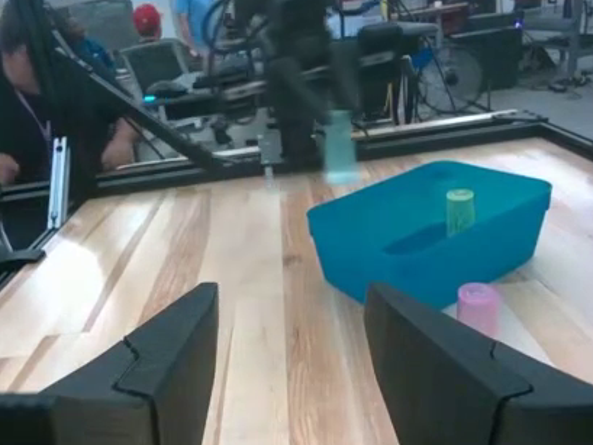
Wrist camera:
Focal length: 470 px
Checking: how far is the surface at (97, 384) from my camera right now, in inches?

2.3 inches

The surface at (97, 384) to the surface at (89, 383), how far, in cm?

0.1 centimetres

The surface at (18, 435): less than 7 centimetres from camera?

yep

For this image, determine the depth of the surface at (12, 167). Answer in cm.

79.8 centimetres

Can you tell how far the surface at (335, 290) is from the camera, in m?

0.428 metres

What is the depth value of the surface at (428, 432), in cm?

8.0 centimetres

